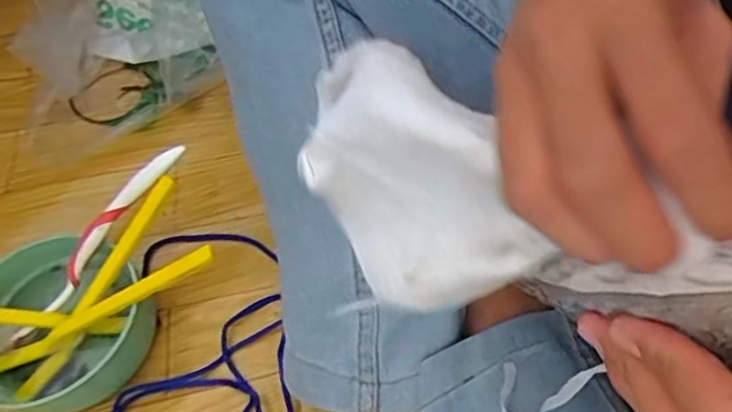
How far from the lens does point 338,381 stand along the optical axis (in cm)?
37.6

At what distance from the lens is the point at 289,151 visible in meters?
0.37

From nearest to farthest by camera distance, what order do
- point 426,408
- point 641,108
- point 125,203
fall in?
point 641,108, point 426,408, point 125,203

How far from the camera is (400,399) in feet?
1.20

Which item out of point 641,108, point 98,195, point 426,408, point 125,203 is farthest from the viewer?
point 98,195

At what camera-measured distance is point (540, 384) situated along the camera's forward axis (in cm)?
34.3

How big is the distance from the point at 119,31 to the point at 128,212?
0.24 metres

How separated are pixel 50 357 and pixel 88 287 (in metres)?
0.05

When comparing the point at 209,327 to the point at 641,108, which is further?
the point at 209,327

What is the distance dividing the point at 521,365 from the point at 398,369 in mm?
70

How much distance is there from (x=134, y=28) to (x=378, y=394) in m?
0.42

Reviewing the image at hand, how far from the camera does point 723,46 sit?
176 mm

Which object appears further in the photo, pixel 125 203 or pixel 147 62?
pixel 147 62

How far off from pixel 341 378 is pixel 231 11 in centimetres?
22.5

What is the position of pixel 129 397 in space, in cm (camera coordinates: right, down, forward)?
(-15.2, 12.4, 46.1)

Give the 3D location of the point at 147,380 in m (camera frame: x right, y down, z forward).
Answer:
(-0.145, 0.117, 0.474)

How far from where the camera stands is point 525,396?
33.9 cm

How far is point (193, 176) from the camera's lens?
0.55m

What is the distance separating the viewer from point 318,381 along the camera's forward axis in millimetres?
385

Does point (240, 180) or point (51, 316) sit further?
point (240, 180)

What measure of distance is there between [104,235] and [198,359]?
4.25 inches

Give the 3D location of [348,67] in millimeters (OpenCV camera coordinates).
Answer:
(-6, -56, 249)

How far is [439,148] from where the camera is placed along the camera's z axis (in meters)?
0.22
